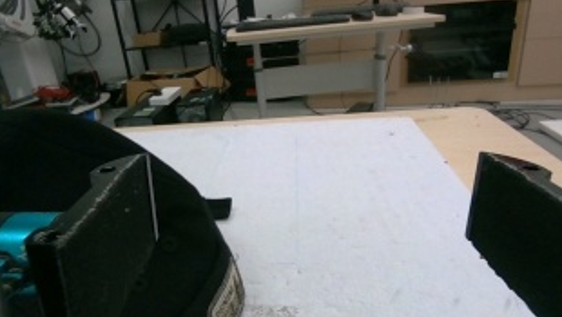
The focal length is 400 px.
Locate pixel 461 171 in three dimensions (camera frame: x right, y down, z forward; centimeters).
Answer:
(15.6, 1.1, 34.5)

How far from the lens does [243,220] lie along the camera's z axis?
0.879 feet

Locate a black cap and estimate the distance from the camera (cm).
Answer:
[22,178], 15.2 cm

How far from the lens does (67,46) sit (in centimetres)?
331.3

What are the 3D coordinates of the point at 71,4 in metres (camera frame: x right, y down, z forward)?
(-1.585, -1.166, 2.920)

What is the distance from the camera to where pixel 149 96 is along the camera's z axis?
6.054 feet

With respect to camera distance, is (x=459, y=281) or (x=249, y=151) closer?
(x=459, y=281)

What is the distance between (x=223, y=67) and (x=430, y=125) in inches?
105.02

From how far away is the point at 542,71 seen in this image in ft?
8.13

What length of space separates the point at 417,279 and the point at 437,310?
0.85 inches

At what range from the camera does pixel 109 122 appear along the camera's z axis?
2.97 metres

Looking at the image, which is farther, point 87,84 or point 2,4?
point 87,84

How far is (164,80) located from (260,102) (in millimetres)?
1055

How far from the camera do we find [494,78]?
253.1 centimetres

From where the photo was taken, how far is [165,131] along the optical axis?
1.500 ft

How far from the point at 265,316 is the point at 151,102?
1.71 metres

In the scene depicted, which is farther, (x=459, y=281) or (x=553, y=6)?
(x=553, y=6)

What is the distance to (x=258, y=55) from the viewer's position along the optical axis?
6.184ft
